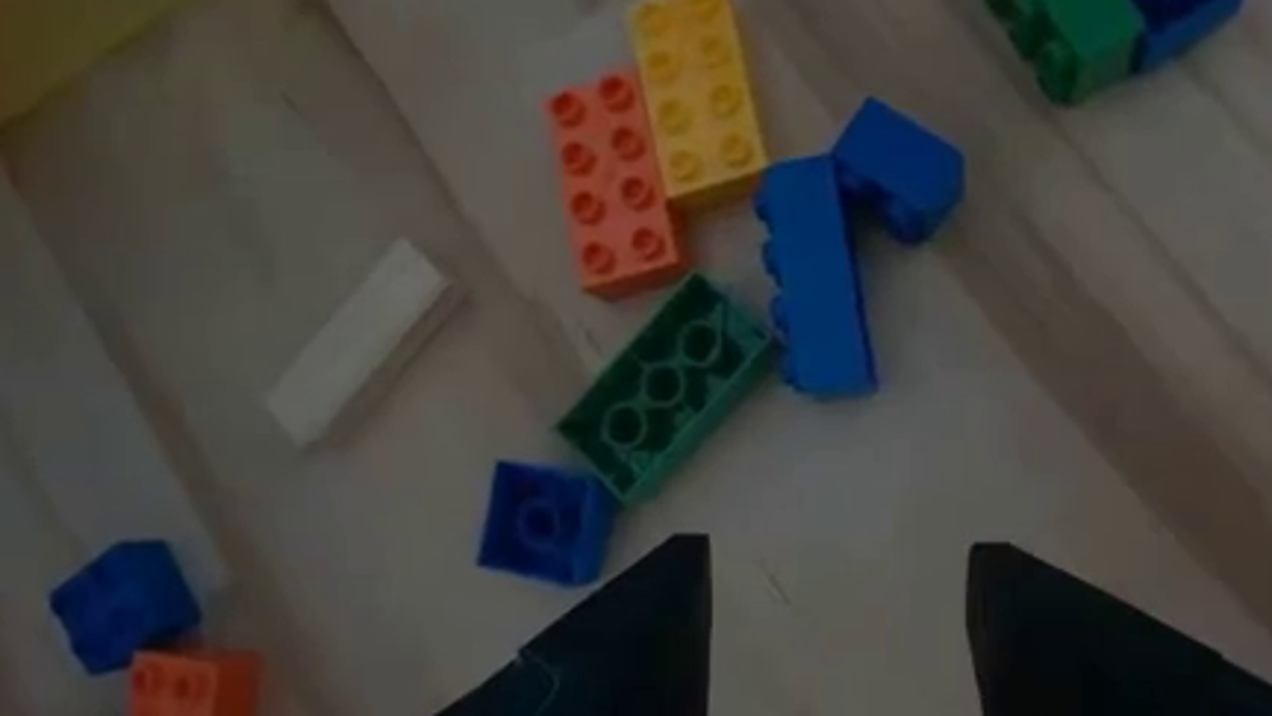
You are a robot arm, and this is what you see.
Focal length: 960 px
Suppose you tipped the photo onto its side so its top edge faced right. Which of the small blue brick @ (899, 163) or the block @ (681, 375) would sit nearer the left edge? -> The block.
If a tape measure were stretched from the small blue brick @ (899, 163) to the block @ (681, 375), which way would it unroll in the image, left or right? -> Left.
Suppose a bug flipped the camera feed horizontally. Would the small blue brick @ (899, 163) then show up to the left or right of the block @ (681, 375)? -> Left.
